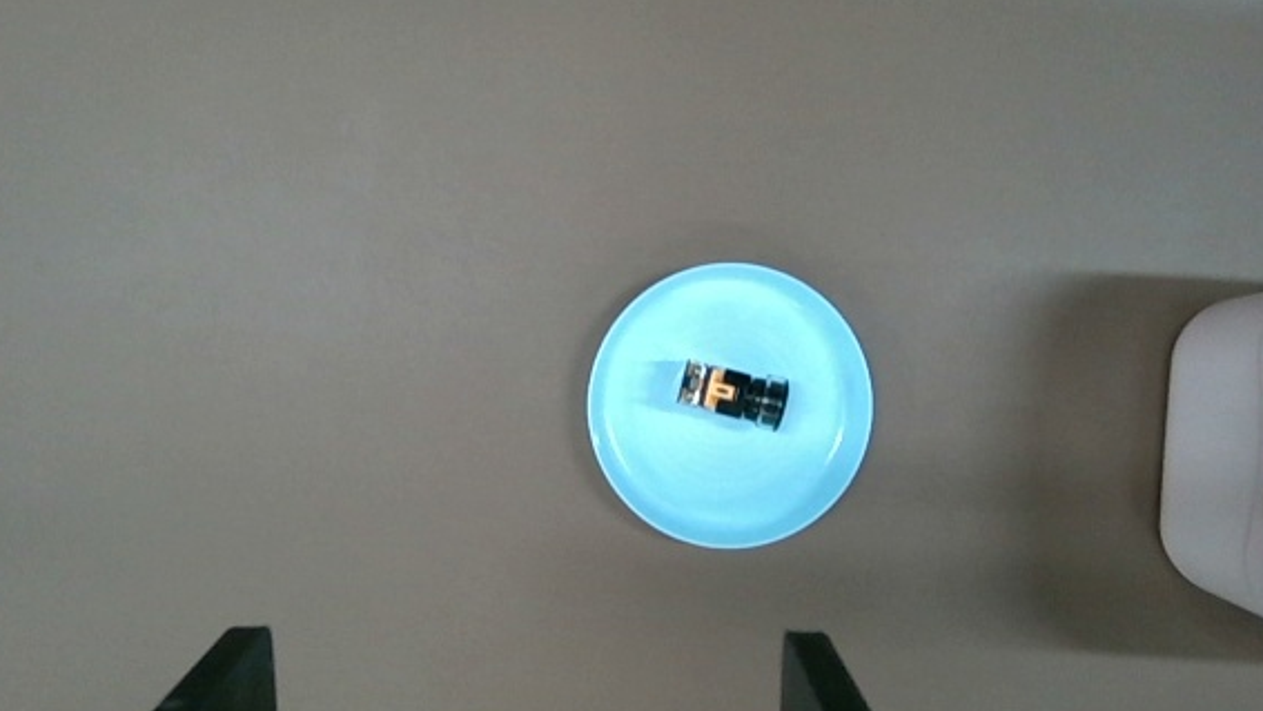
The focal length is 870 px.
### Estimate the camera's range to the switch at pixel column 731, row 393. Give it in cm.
Estimated at 54.5 cm.

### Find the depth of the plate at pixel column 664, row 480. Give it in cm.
Estimated at 57.5 cm.

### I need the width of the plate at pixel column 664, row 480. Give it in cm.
Maybe 18.8 cm.

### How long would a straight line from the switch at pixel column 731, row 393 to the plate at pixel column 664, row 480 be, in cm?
~7.7 cm

